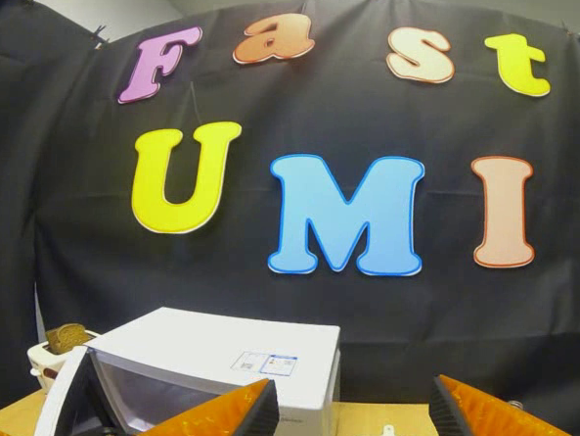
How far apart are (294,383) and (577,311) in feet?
2.297

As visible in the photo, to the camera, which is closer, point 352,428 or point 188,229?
point 352,428

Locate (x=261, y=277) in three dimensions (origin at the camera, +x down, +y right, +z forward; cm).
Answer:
(15.0, -6.6, 69.0)

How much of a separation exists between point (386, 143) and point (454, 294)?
41.4 centimetres

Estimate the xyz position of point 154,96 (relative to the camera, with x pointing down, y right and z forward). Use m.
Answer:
(-0.417, -0.427, 0.816)

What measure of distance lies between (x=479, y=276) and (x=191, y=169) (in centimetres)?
74.2

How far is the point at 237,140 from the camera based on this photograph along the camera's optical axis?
0.745 m

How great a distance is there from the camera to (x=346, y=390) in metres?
0.605

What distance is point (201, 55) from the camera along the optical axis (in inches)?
31.92

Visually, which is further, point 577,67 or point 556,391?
point 577,67

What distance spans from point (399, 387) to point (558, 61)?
3.841 ft

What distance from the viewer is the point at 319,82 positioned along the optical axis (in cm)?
72.5

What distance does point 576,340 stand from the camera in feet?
1.521

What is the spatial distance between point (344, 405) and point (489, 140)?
788mm

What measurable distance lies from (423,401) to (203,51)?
1.236 meters

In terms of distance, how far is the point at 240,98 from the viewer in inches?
29.83

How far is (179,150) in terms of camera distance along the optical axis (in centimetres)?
77.3

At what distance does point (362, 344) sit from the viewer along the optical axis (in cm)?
61.8

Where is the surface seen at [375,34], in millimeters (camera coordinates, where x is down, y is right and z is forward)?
(-598, 200, 721)

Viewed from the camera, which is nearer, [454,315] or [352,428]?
[352,428]

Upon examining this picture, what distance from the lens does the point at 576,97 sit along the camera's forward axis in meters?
0.545
